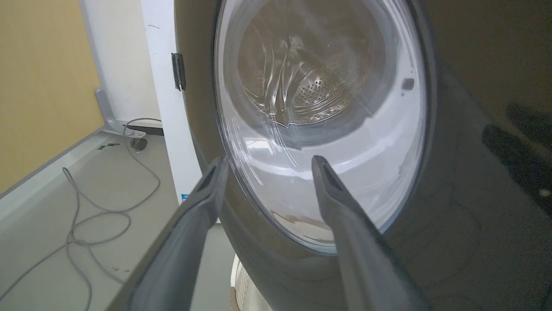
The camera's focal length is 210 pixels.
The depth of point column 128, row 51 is 84.3 cm.
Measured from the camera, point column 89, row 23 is 77.8 cm away.
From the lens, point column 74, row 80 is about 77.6 cm away.
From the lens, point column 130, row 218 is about 65.4 cm away.
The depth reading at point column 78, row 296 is 45.9 cm.
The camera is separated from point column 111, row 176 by 80.4 cm.
